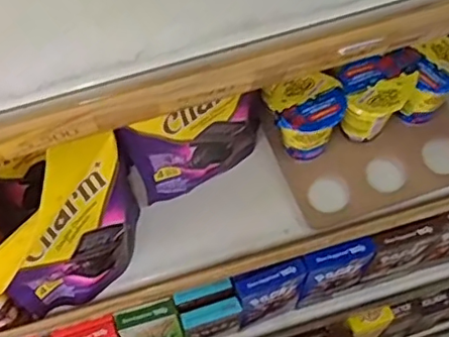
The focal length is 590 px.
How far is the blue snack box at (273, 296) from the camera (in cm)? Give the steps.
Edge pixels: (236, 295), (306, 274)
Real size ≈ 9.7 cm
Size in the image = √((306 − 236)² + (295 − 274)²) = 73 px
Distance from the camera = focal length × real size ÷ size in the image = 590 × 9.7 ÷ 73 = 78.4 cm
